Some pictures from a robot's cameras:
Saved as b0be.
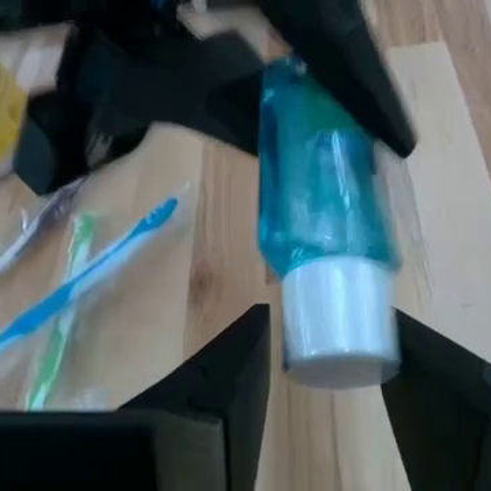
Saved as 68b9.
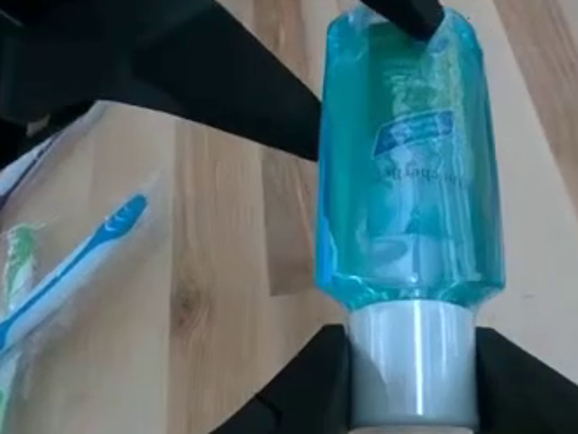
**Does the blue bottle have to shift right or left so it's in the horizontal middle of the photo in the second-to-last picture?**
Left.

